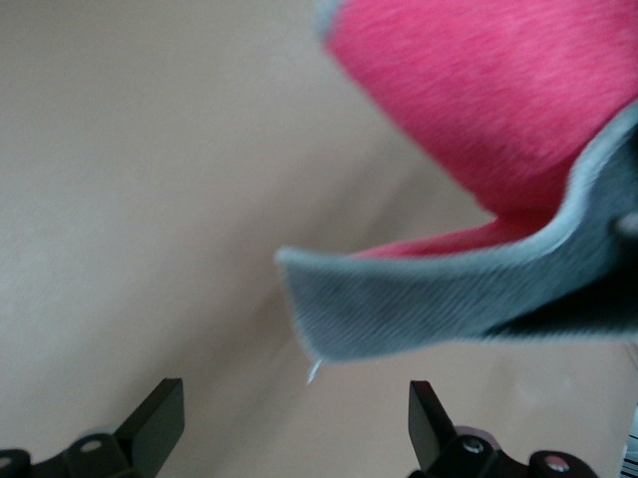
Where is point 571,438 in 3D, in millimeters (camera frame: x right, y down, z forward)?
(400, 314, 614)

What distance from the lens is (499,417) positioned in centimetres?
53.7

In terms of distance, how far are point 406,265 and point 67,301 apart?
1.002ft

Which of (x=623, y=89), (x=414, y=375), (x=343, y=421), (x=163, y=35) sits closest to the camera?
(x=623, y=89)

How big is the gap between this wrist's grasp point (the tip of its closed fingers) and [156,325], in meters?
0.218

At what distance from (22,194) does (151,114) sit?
0.411 ft

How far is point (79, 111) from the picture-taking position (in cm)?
32.7

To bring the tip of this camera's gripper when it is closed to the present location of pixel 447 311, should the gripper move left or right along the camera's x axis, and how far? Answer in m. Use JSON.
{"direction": "right", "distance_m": 0.043}

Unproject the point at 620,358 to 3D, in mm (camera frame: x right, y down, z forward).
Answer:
(564, 217, 723)

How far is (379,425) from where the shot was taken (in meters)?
0.436

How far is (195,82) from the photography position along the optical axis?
38.2 centimetres

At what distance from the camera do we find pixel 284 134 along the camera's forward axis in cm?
42.4

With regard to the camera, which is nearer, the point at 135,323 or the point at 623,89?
the point at 623,89

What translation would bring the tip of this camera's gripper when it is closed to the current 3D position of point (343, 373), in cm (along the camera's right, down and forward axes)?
(3.4, 8.1, 25.8)

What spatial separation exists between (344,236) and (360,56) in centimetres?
34.6

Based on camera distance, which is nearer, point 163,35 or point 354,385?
point 163,35

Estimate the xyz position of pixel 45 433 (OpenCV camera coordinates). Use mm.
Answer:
(-208, 143, 288)

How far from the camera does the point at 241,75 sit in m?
0.408

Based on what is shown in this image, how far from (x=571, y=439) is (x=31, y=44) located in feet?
2.796

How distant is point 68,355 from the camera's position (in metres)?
0.301

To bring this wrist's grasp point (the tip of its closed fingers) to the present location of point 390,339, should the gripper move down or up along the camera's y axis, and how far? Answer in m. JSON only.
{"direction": "up", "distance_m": 0.034}

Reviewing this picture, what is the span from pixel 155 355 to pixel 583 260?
1.084ft

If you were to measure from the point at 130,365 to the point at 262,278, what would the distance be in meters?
0.140

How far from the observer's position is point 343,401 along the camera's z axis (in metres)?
0.418

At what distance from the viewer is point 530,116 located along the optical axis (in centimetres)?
9.7

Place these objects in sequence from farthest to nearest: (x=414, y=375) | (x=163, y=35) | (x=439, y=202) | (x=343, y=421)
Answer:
(x=439, y=202)
(x=414, y=375)
(x=343, y=421)
(x=163, y=35)

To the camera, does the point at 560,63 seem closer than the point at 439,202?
Yes
